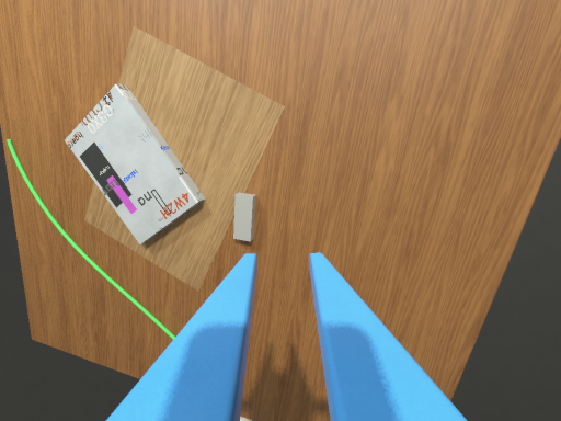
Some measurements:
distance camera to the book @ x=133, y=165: 38 cm
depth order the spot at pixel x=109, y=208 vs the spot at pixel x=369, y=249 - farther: The spot at pixel x=109, y=208
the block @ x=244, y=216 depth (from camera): 37 cm
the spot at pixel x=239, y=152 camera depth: 36 cm
